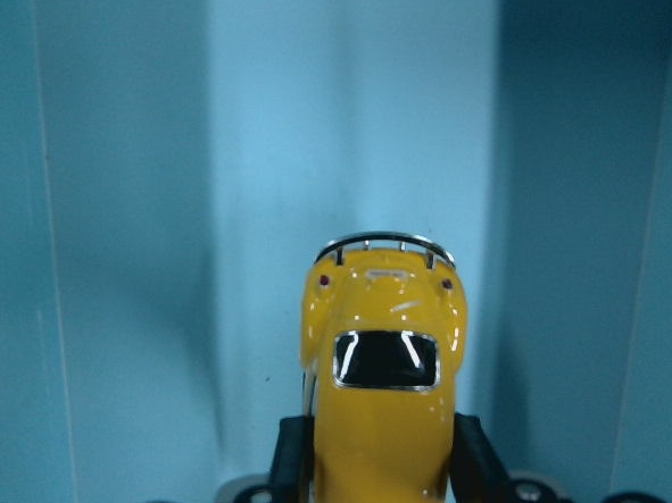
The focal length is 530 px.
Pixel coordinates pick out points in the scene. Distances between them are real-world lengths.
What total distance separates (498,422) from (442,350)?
0.086m

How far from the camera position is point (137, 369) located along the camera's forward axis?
19.8 cm

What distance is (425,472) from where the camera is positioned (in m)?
0.138

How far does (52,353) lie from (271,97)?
0.121 meters

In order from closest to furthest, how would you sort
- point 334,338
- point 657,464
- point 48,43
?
point 334,338 → point 48,43 → point 657,464

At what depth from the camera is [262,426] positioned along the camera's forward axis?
8.09 inches

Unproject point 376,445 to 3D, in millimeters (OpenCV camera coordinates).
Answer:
(11, 51, 138)

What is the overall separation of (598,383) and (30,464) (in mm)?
212

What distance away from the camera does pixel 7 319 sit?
168 millimetres

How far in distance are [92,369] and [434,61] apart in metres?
0.167

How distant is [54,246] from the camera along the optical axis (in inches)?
7.39

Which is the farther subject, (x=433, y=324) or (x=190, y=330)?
(x=190, y=330)

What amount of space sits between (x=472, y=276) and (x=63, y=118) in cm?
15.5

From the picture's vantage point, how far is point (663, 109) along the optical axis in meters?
0.186

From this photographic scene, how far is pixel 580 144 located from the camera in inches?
7.41

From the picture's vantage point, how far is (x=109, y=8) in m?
0.175

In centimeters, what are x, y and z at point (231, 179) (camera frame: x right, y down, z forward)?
(-3.7, -2.5, 18.7)

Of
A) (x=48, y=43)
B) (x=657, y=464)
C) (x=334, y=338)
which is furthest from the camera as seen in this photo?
(x=657, y=464)

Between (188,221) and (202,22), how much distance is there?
0.068 m

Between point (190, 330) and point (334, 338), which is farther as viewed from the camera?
point (190, 330)

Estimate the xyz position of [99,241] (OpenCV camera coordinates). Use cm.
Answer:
(-8.4, -0.4, 18.8)

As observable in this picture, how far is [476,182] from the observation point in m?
0.190

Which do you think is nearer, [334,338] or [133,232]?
[334,338]
